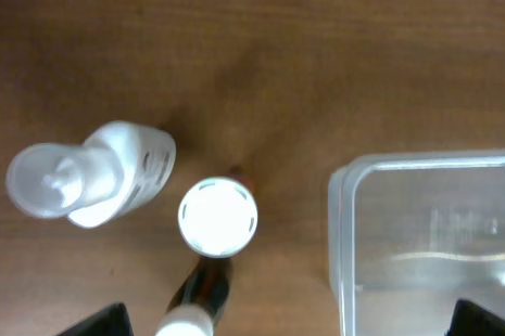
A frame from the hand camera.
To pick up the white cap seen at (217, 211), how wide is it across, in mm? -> 34 mm
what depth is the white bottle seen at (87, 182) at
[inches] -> 6.0 in
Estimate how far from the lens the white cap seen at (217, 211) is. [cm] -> 15.5 cm
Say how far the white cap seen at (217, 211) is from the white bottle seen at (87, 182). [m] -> 0.057 m
